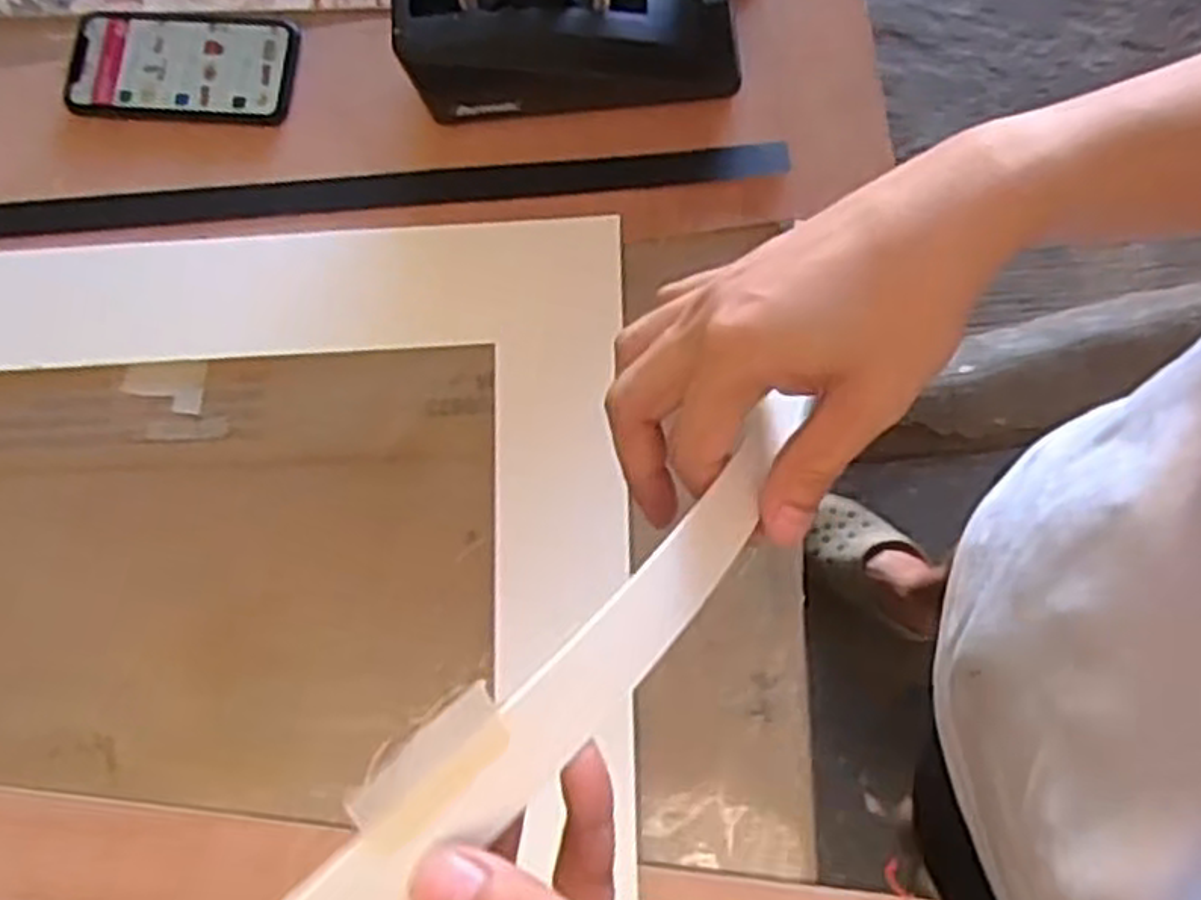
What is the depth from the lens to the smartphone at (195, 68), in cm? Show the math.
Opposite edges: (68, 62), (296, 72)
Actual span parallel to the image plane ≈ 15.3 cm
Span in pixels = √((296 − 68)² + (72 − 62)²) = 228 px
Focal length ≈ 1050 px
Distance from the camera = focal length × actual span / span in pixels = 1050 × 15.3 / 228 = 70.5 cm
